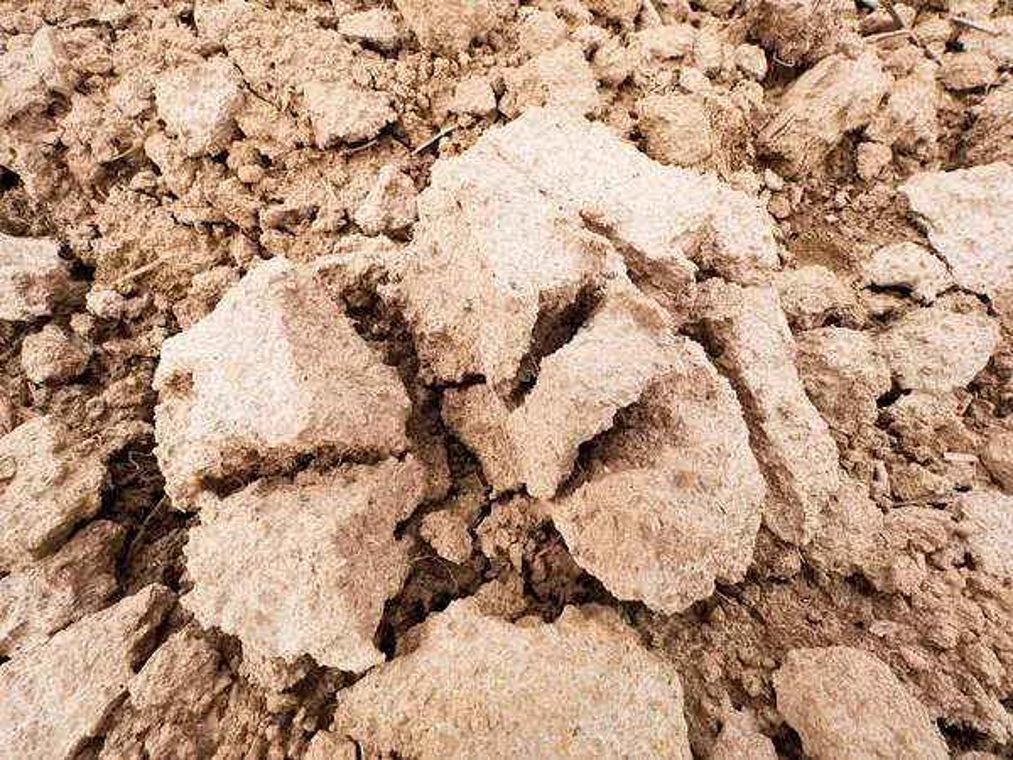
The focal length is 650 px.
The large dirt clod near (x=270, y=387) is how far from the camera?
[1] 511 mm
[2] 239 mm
[2] 239 mm
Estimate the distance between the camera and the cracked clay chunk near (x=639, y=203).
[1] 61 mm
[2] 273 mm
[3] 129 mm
[2] 273 mm
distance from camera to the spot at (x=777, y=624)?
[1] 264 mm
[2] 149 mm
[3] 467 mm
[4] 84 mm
[1] 264 mm
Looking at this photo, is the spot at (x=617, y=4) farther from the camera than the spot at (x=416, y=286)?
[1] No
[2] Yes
[2] Yes
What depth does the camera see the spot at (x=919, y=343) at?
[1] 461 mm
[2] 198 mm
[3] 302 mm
[3] 302 mm
